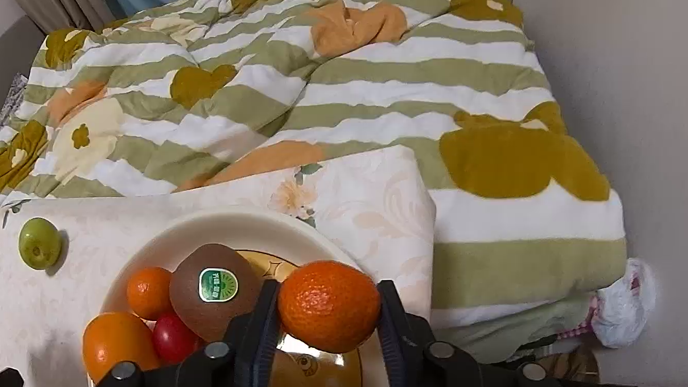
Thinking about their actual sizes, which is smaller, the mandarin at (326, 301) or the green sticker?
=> green sticker
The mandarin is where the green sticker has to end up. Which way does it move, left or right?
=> right
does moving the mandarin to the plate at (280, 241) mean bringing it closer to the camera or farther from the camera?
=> farther
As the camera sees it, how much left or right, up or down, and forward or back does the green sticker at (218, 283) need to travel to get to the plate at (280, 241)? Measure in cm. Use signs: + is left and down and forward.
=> [-3, -2, 3]
